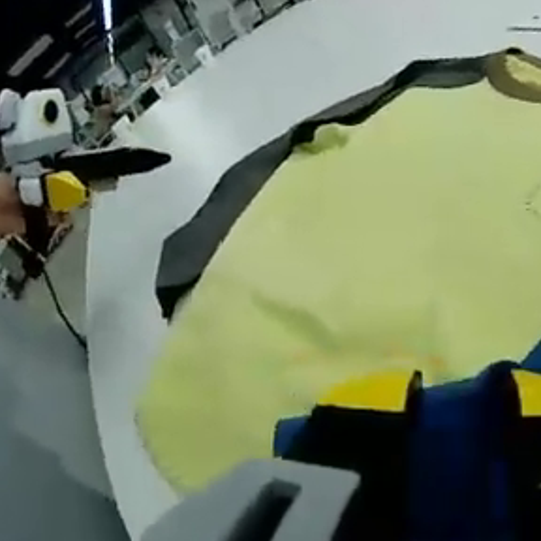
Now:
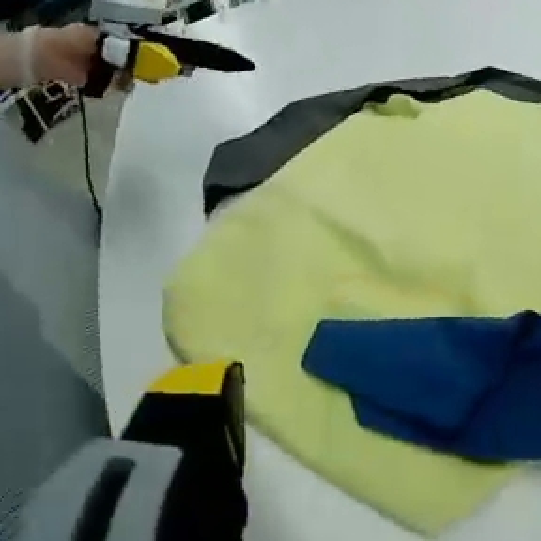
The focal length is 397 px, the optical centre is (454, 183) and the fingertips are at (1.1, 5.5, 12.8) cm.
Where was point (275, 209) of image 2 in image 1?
[215, 299]
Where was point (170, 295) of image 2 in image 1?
[140, 420]
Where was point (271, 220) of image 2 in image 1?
[214, 313]
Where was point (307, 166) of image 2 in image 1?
[241, 238]
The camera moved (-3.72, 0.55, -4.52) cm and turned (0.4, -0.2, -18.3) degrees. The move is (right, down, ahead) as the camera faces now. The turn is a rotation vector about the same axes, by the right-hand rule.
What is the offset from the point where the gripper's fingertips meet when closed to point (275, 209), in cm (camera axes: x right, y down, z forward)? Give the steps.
In image 1: (215, 299)
Lens distortion: too large to triangulate
Depth ≈ 23.9 cm
Right of the camera ≈ -11.6 cm
Down from the camera ≈ 1.7 cm
Offset = (right, down, depth) − fingertips = (-11.6, 1.7, 23.9) − (1.1, 5.5, 12.8) = (-12.7, -3.8, 11.1) cm
Would closing now pinch that exact spot? no
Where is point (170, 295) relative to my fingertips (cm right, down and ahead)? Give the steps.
In image 1: (140, 420)
Lens distortion: too large to triangulate
Depth ≈ 18.0 cm
Right of the camera ≈ -16.5 cm
Down from the camera ≈ 6.5 cm
Offset = (right, down, depth) − fingertips = (-16.5, 6.5, 18.0) − (1.1, 5.5, 12.8) = (-17.6, 1.0, 5.2) cm
Would closing now pinch that exact spot? no
